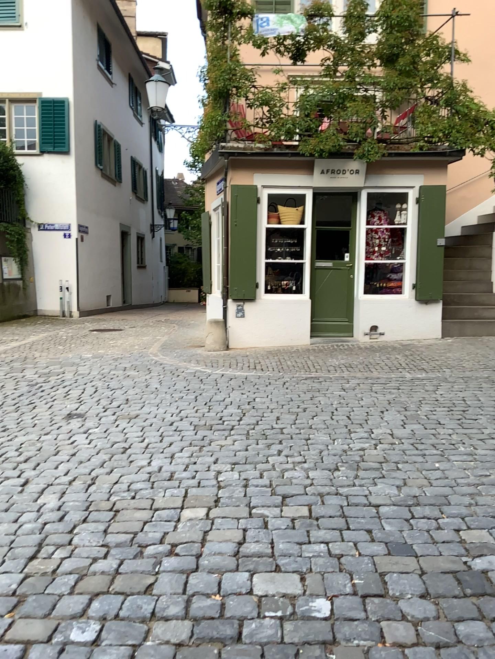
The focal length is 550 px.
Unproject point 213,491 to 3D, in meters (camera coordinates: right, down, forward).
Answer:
(-0.20, 0.96, 3.19)

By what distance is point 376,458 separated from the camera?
12.0ft

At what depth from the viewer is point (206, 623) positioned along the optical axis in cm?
205

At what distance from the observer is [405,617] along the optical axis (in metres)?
2.06

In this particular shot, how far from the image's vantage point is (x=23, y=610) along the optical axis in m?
2.16

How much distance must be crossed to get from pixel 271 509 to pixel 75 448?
174cm

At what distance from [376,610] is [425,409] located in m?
2.90

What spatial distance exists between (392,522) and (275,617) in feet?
3.15

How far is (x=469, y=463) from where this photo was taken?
11.6ft

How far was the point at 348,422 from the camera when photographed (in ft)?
14.7

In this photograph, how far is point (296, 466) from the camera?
3561mm

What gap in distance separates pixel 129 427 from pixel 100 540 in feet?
5.94

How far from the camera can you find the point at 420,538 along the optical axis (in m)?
2.63

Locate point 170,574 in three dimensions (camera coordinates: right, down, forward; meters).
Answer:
(-0.34, 1.07, 2.38)

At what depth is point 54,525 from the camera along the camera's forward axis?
284cm

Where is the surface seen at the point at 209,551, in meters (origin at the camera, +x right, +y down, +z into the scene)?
(-0.18, 1.04, 2.55)
